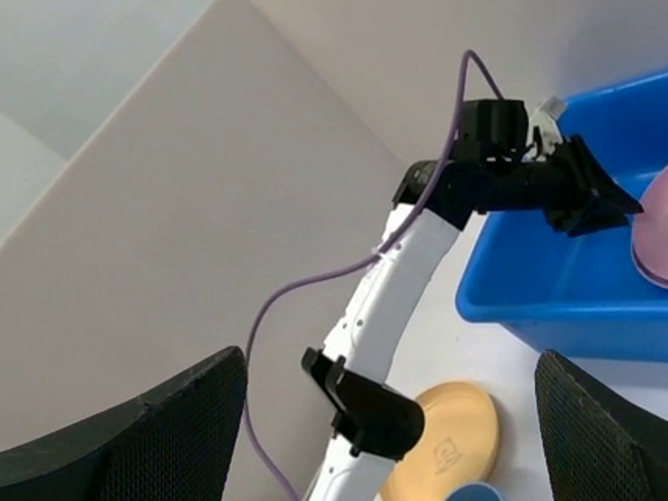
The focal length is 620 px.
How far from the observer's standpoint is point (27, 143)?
80.00 inches

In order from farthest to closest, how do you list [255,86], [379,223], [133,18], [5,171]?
[5,171]
[133,18]
[379,223]
[255,86]

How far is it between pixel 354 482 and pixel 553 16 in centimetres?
60.8

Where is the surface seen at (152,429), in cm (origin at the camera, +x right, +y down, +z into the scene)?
(-2.9, 2.9, 10.1)

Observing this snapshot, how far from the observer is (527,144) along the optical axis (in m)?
0.694

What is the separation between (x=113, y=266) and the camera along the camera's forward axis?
87.1 centimetres

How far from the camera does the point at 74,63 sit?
150.9 cm

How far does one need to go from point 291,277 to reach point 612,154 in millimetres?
531

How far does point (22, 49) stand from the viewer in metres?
1.576

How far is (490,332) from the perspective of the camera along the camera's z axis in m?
0.871

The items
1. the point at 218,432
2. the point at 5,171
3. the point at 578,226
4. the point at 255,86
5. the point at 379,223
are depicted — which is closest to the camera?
the point at 218,432

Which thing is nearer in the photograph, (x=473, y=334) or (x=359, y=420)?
(x=359, y=420)

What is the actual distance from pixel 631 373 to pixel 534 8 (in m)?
0.467

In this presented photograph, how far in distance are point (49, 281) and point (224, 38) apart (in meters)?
0.446

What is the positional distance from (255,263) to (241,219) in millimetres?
71

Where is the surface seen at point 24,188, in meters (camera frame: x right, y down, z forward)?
(-0.938, -0.185, 2.012)

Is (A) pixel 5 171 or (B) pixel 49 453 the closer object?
(B) pixel 49 453

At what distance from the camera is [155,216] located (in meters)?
0.910

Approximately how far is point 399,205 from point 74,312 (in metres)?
0.467

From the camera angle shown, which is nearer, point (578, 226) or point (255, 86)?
point (578, 226)

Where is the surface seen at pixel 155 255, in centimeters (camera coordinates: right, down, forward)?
(-24.8, 0.9, 90.5)

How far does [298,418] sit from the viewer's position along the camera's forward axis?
1001 millimetres

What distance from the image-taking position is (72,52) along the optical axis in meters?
1.467
